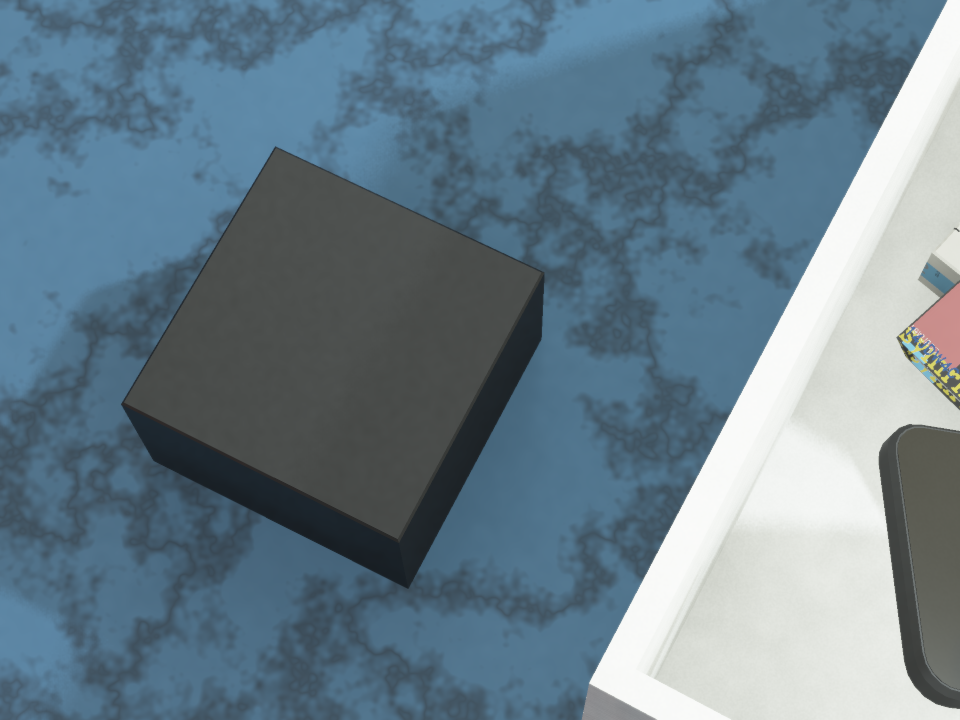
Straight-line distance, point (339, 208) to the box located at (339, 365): 55 mm.
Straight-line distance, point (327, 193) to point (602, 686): 259 mm.
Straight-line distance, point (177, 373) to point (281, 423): 38 mm.
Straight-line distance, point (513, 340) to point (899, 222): 161 mm.
